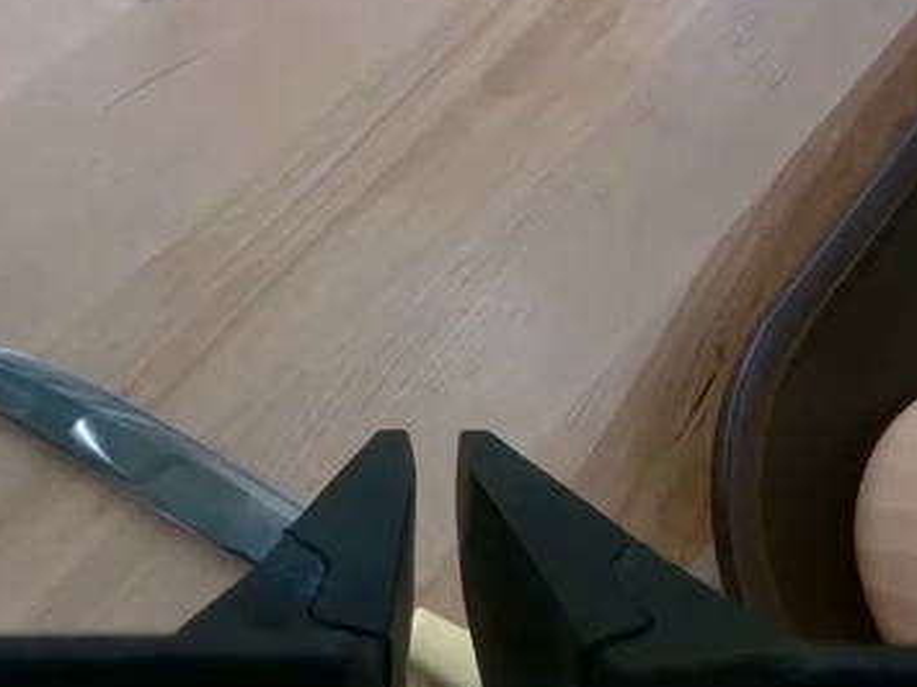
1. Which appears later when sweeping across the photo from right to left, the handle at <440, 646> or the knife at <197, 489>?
The knife
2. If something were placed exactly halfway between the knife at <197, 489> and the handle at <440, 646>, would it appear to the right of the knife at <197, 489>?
Yes
